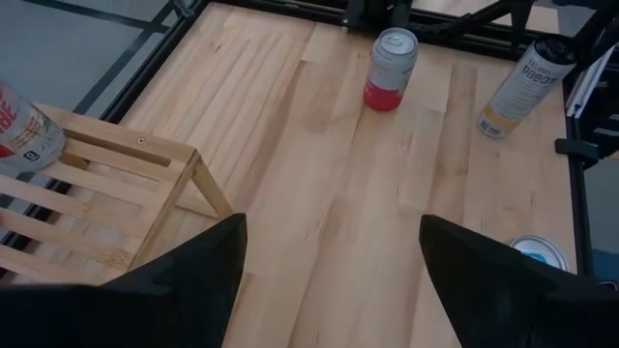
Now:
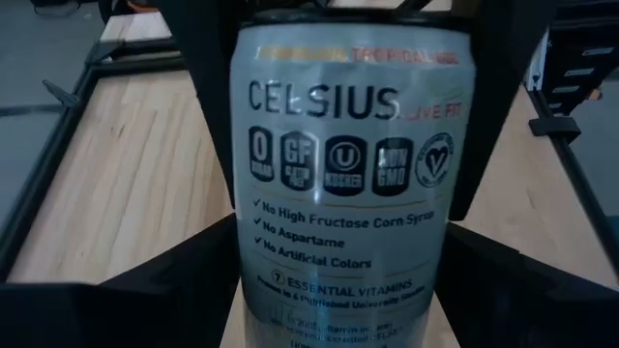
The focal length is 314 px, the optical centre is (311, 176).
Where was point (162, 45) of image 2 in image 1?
out of view
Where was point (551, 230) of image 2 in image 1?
[539, 225]
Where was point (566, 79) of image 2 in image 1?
[609, 122]
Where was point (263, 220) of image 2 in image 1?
moved
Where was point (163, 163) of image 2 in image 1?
[246, 82]
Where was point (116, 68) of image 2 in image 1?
out of view
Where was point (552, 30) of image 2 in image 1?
[608, 70]
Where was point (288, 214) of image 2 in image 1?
moved
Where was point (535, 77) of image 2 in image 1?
[577, 106]
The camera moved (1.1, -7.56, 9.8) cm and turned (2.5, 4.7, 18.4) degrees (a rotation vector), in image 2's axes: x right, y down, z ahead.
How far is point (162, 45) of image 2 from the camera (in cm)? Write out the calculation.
In image 1: out of view, so can't triangulate
Depth ~ 59.3 cm
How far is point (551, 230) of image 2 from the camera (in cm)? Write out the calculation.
In image 1: (539, 225)
Lens distortion: small
Without the rotation = (539, 225) rotated by (-2.5, -4.7, -18.4) degrees = (508, 169)
Shift in y = 169 - 230 = -61 px
Pixels from centre = 169 - 176 = -7 px
Depth = (focal length * move down - pixels from centre * move ahead) / shift = (314 * (-7.56) - (-7) * 9.8) / (-61) = (-2373.84 - (-68.6)) / (-61) = -2305.24 / (-61) = 37.8 cm
